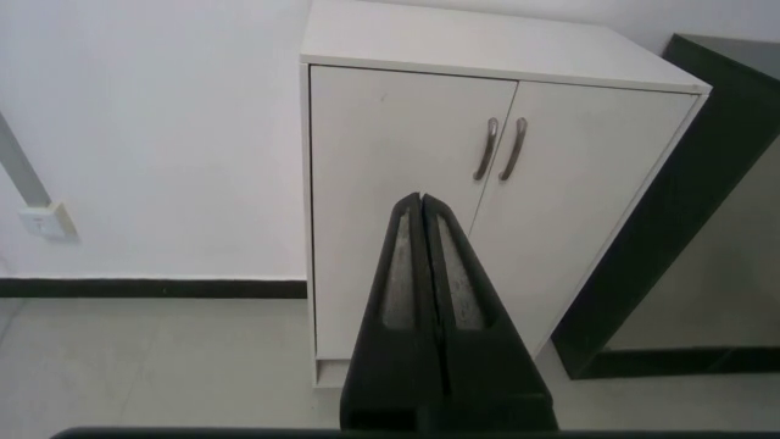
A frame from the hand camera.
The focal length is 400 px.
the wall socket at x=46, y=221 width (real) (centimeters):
9.9
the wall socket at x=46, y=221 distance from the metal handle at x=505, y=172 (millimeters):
989
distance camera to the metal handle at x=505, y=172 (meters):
0.562
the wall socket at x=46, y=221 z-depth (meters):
0.886
